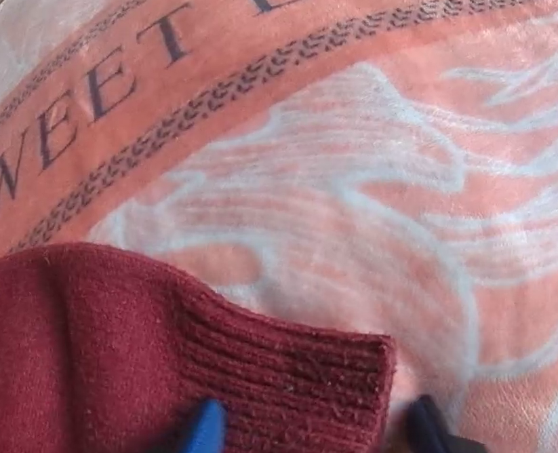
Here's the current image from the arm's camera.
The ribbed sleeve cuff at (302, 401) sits 4.1 inches from the camera.
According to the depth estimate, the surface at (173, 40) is 7.3 inches from the camera.
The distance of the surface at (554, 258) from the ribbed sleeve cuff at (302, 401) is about 3.4 inches.
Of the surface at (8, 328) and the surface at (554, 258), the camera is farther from the surface at (8, 328).
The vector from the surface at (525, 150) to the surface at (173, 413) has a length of 5.5 inches.
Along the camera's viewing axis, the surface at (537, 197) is 4.4 inches out.
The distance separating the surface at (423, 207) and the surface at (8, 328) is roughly 6.2 inches.
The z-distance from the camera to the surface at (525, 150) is 4.7 inches.
